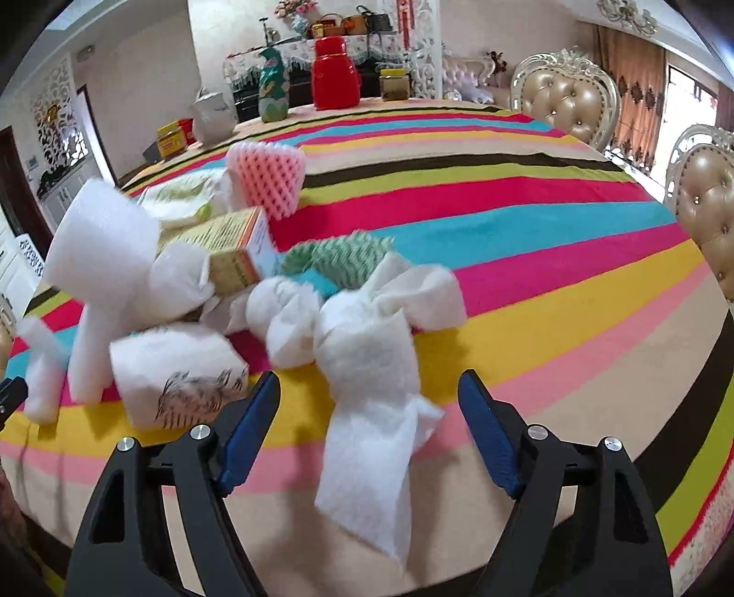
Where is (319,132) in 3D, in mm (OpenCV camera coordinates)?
(-99, -338, 478)

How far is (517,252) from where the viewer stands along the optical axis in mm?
201

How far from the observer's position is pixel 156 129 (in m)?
2.257

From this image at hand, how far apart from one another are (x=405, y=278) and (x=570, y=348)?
11.6cm

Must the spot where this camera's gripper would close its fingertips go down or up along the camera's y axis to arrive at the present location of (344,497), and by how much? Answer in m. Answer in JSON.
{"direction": "down", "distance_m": 0.036}

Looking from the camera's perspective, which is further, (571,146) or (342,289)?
(571,146)

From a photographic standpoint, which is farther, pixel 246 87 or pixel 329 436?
pixel 246 87

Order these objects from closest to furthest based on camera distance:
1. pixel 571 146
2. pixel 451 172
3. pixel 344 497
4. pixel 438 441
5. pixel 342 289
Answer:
pixel 344 497
pixel 438 441
pixel 342 289
pixel 451 172
pixel 571 146

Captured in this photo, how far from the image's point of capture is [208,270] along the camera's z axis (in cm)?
13.8

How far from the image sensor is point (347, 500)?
3.41 inches

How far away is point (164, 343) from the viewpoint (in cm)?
10.9

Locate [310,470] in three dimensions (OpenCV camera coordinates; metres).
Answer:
(-0.027, 0.076, 0.111)

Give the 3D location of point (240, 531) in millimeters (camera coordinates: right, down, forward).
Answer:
(-60, 105, 89)

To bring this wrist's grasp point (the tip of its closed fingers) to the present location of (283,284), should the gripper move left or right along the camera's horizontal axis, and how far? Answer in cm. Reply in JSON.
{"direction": "left", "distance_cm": 4.7}

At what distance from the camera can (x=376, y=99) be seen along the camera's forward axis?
2.396ft

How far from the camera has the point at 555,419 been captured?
0.375 feet

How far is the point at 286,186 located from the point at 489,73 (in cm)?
360.5

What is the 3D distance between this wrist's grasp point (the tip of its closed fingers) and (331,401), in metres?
0.024

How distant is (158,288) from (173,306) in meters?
0.013

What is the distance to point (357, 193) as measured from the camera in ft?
0.916

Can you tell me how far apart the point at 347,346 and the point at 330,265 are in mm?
72

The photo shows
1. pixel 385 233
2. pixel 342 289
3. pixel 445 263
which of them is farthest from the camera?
pixel 385 233

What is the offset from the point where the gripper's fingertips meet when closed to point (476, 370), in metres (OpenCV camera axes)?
(0.055, -0.001, 0.011)

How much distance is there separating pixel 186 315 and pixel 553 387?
20.7 cm

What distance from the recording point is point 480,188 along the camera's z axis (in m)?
0.276

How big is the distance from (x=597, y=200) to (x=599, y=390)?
0.976 feet
